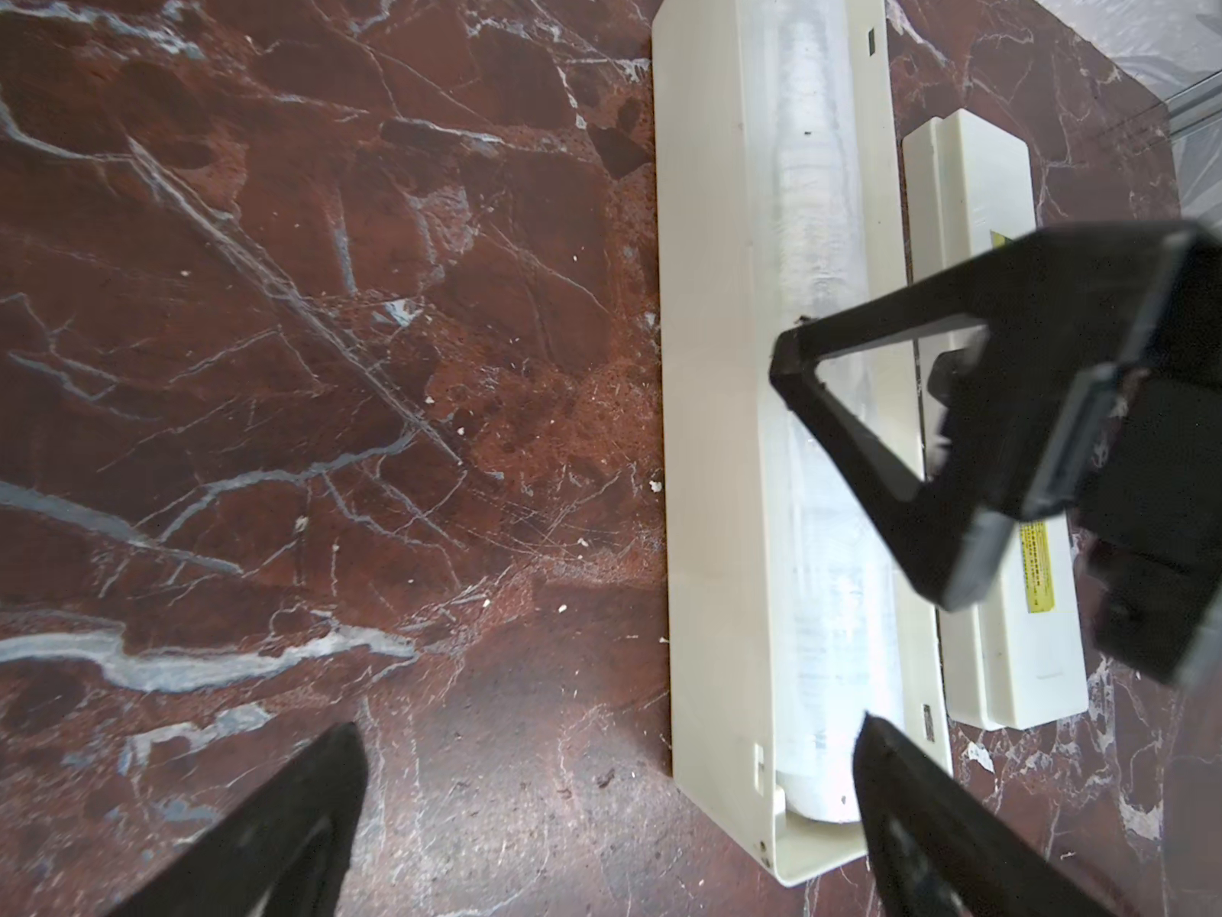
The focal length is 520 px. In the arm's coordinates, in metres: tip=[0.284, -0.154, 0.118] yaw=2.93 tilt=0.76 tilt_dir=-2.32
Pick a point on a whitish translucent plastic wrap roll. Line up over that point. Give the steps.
Whitish translucent plastic wrap roll: pixel (835, 644)
Spot straight below the gripper: (478, 647)
Error right in the image ≈ 0.111 m
Error up in the image ≈ 0.002 m
Image right, in the arm's axes = (cos(yaw), sin(yaw)) = (cos(2.93), sin(2.93)) = (-0.978, 0.210)
Image up, in the arm's axes = (-sin(yaw), cos(yaw)) = (-0.210, -0.978)
Move = error right × image right + error up × image up = 0.111 × (-0.978, 0.210) + 0.002 × (-0.210, -0.978) = (-0.109, 0.021) m
New position = tip + move = (0.284, -0.154) + (-0.109, 0.021) = (0.175, -0.133) m
Distance to move = √((-0.109)² + 0.021²) = 0.111 m
Lined up before the move (within 0.02 m)? 0.111 ≥ 0.02, so no
